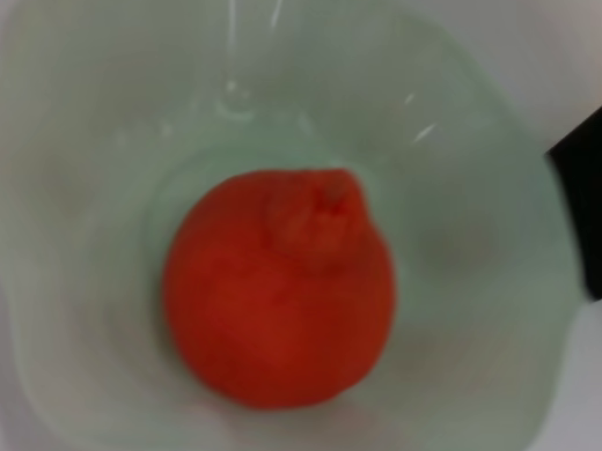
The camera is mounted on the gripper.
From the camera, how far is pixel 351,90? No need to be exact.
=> 309mm
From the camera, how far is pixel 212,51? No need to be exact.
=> 292mm
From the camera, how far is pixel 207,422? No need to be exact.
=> 228mm
